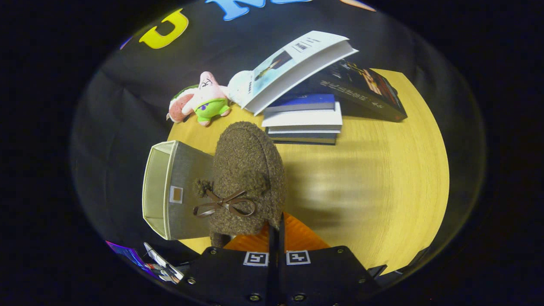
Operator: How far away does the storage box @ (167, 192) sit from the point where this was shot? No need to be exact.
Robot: About 23 centimetres.
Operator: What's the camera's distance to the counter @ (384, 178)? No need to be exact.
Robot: About 23 centimetres.
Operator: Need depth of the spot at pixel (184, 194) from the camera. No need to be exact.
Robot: About 27 centimetres.
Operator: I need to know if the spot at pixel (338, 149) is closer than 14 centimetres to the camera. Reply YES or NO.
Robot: NO.
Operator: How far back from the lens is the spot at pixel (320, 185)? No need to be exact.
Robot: About 29 centimetres.
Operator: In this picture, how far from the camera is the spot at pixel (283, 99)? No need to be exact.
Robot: About 28 centimetres.
